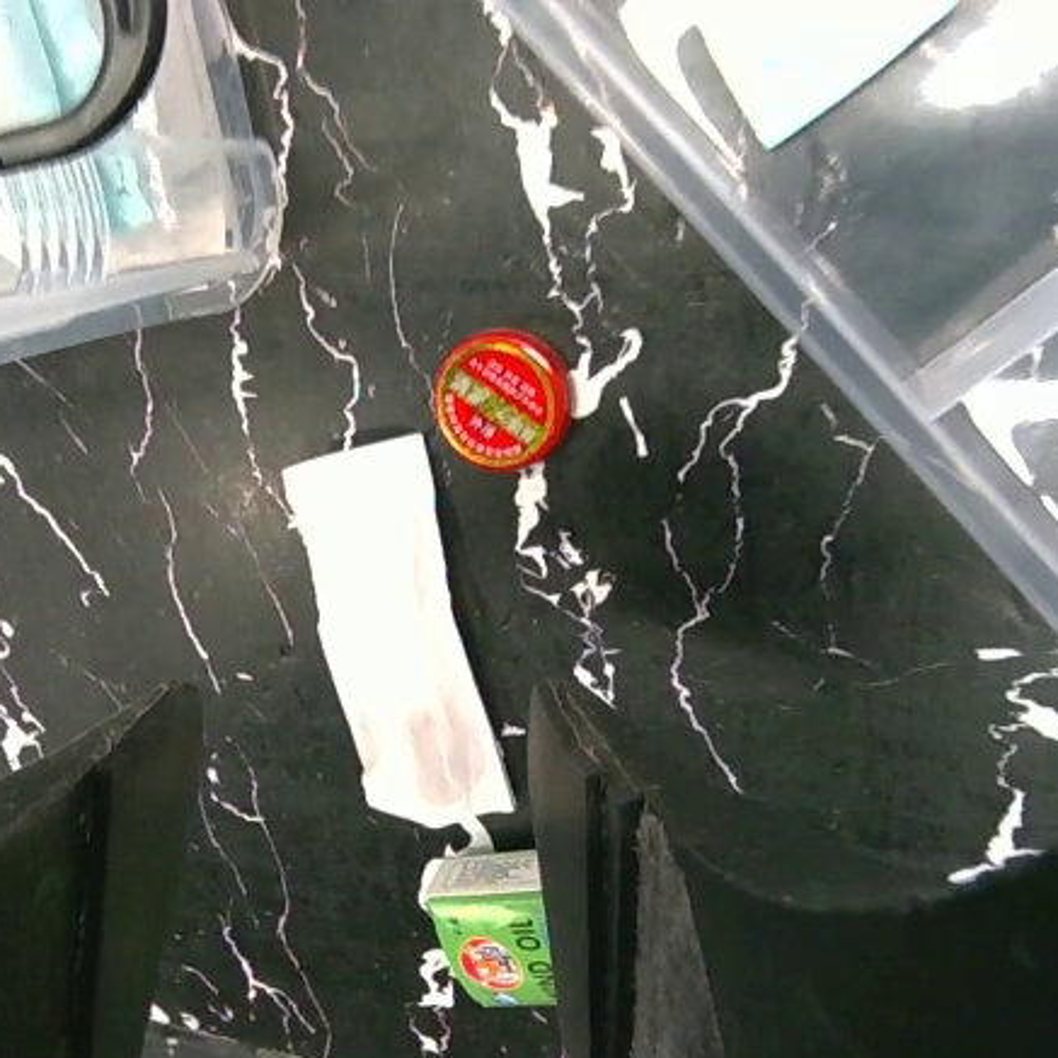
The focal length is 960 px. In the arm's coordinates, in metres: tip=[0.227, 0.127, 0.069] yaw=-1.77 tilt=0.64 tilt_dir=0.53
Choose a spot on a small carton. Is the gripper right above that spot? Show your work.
Small carton: pixel (480, 901)
Spot straight below the gripper: (495, 569)
Offset right in the picture ≈ 0.007 m
Offset up in the picture ≈ -0.071 m
Picture right, in the arm's axes = (cos(yaw), sin(yaw)) = (cos(-1.77), sin(-1.77)) = (-0.198, -0.980)
Picture up, in the arm's axes = (-sin(yaw), cos(yaw)) = (0.980, -0.198)
Move = offset right × picture right + offset up × picture up = 0.007 × (-0.198, -0.980) + (-0.071) × (0.980, -0.198) = (-0.071, 0.007) m
Goal = tip + move = (0.227, 0.127) + (-0.071, 0.007) = (0.156, 0.134) m
Length of the move = √((-0.071)² + 0.007²) = 0.071 m
Lined up (within 0.02 m)? 0.071 ≥ 0.02, so no
